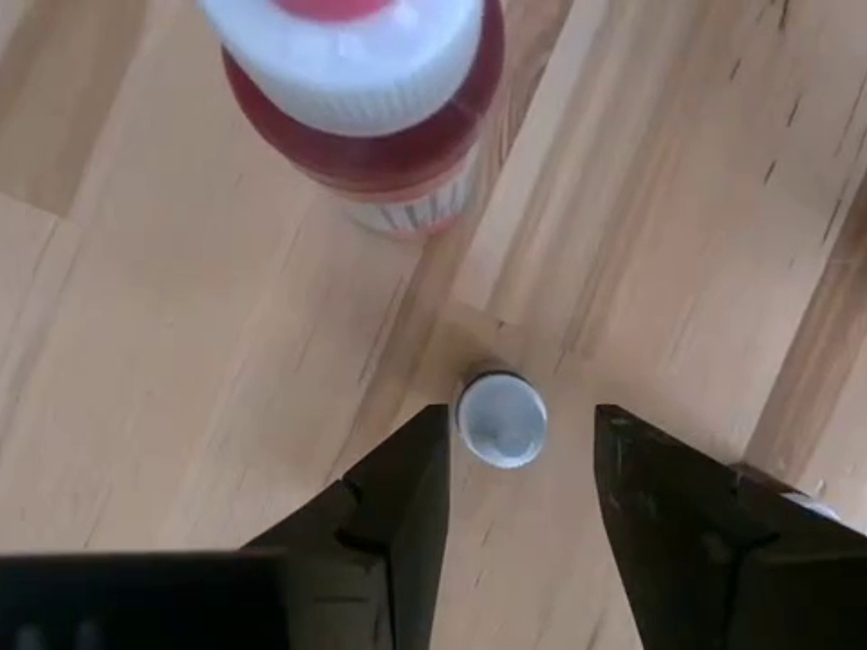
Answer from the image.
[request] Which way, right or left in the camera view, would the pink bottle at (365, 91) need to slide to close the horizontal gap with the tiny white-capped bottle at (501, 419)?
[reply] Right.
[request] If the tiny white-capped bottle at (501, 419) were put where the pink bottle at (365, 91) is and the pink bottle at (365, 91) where the tiny white-capped bottle at (501, 419) is, would the pink bottle at (365, 91) be moving away from the camera?
[reply] Yes.
[request] Suppose the pink bottle at (365, 91) and the tiny white-capped bottle at (501, 419) traded spots. Would the pink bottle at (365, 91) then be farther from the camera than the tiny white-capped bottle at (501, 419)?
[reply] Yes.
[request] If the tiny white-capped bottle at (501, 419) is pushed straight away from the pink bottle at (365, 91), which way does the tiny white-capped bottle at (501, 419) slide in the image, right or left?
[reply] Right.
